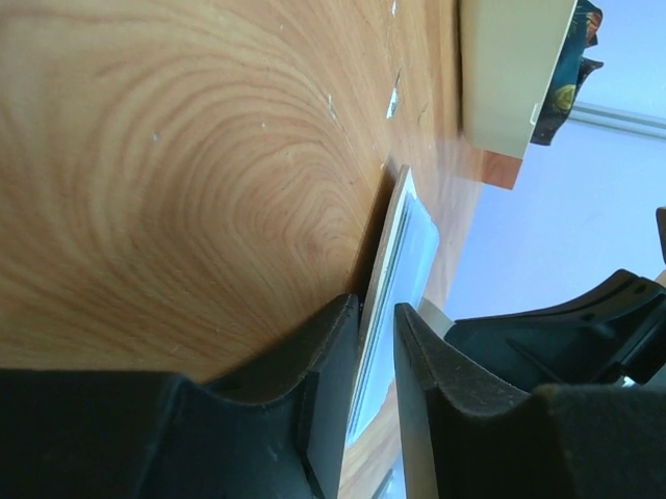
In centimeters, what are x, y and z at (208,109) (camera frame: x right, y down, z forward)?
(-1.7, -1.9, 6.3)

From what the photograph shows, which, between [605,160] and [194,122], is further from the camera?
[605,160]

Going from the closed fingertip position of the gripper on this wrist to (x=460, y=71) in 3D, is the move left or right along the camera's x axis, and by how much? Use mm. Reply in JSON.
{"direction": "right", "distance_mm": 57}

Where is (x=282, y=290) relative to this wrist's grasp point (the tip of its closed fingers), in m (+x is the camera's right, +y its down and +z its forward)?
(-0.021, -0.011, -0.045)

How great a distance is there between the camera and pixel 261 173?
0.08 m

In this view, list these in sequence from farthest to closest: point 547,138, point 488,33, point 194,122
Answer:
point 547,138, point 488,33, point 194,122

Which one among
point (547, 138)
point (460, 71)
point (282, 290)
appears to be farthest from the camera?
point (547, 138)

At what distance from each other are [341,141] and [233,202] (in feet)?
0.14

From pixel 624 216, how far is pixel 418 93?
77.5 centimetres

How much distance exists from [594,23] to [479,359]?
1.359 feet

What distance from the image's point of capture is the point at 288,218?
96mm

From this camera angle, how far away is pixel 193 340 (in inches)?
2.99

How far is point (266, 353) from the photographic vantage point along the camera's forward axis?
0.10 metres

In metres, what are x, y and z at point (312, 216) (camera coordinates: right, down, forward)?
(-0.005, -0.008, 0.107)

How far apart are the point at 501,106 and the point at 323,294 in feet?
0.52

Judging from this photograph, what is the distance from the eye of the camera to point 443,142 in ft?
0.82

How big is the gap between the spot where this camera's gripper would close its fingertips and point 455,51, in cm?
13.2

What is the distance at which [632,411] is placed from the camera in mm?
32

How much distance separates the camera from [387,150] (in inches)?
5.86

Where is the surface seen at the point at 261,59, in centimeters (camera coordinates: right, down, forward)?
(-1.1, -2.9, 7.0)

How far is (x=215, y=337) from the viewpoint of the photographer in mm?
82

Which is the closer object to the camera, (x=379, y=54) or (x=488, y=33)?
(x=379, y=54)

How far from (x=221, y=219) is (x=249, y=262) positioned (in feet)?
0.05

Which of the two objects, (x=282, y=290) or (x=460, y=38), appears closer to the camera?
(x=282, y=290)

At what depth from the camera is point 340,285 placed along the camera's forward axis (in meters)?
0.15

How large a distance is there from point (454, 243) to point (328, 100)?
0.45 m

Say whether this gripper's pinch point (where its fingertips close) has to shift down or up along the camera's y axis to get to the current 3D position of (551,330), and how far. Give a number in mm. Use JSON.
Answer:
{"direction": "down", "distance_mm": 28}
